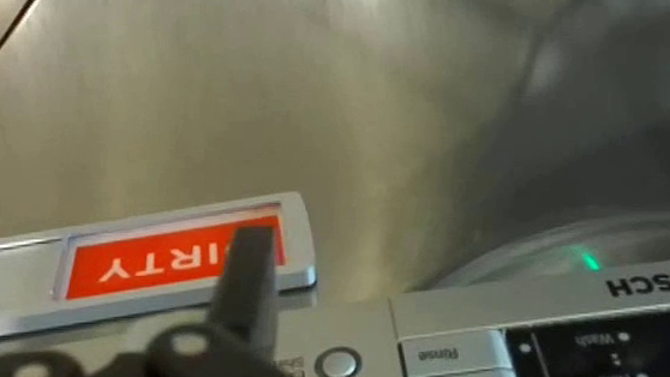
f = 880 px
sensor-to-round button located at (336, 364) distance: 252 mm
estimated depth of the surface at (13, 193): 381 mm
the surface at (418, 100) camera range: 432 mm
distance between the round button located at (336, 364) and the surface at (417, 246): 78 mm
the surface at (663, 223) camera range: 321 mm
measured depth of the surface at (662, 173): 352 mm
